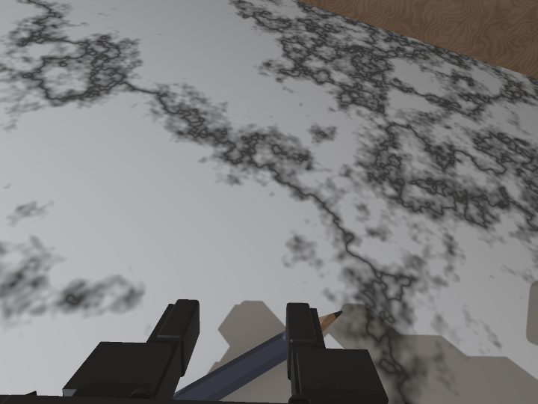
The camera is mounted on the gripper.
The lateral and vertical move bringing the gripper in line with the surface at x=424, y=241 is 10.1 cm to the right and 0.4 cm up.
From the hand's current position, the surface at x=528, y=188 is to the right.
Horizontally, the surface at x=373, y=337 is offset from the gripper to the right.
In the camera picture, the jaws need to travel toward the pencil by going down.
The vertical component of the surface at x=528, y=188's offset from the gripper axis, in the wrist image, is 2.6 cm up.
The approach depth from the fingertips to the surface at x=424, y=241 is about 7.9 cm.
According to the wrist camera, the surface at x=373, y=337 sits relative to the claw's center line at 2.7 cm down.
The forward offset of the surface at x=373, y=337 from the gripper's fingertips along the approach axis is 2.9 cm.
